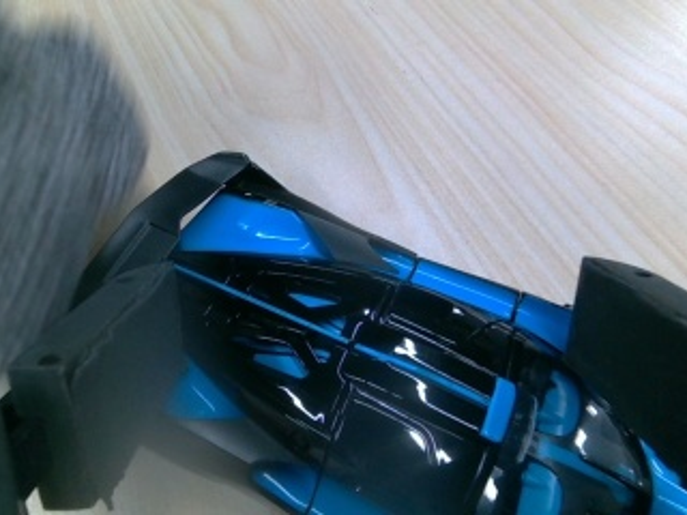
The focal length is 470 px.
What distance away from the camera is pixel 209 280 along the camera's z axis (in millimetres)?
100

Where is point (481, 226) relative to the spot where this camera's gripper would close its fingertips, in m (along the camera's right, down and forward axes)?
(0.036, -0.018, 0.031)

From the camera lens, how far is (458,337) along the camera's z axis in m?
0.092

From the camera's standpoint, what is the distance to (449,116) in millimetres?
166

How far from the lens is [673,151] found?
15.7cm

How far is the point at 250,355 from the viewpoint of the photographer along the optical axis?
0.306 ft

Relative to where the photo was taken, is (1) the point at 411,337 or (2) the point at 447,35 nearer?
(1) the point at 411,337

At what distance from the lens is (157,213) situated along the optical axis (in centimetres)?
10.7

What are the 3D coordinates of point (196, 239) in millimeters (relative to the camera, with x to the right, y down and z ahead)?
(-34, -4, 107)

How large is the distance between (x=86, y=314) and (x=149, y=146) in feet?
0.354

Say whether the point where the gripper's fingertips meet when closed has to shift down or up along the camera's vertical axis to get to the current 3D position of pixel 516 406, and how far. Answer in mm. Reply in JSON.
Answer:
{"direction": "down", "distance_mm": 19}

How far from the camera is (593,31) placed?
0.616 feet

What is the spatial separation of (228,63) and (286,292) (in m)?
0.122

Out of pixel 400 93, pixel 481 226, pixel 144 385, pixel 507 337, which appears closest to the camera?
pixel 144 385

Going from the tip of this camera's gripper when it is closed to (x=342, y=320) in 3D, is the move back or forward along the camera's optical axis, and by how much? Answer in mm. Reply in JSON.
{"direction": "back", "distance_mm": 19}

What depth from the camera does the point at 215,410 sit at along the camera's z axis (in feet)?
0.297

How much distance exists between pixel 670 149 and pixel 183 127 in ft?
0.548

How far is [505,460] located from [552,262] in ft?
0.236

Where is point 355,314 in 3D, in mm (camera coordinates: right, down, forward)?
(2, 12, 95)

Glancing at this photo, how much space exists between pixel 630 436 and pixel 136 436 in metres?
0.086

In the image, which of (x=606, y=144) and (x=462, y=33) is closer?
(x=606, y=144)

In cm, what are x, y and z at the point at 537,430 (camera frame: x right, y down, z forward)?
(3.7, 3.3, 9.0)

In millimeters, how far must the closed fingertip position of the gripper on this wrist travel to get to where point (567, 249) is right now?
66

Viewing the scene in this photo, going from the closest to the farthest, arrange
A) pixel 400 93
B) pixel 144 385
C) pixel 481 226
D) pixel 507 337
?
pixel 144 385 < pixel 507 337 < pixel 481 226 < pixel 400 93

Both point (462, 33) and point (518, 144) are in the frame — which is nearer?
point (518, 144)

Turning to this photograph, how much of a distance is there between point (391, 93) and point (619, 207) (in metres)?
0.086

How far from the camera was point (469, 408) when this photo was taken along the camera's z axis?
84 millimetres
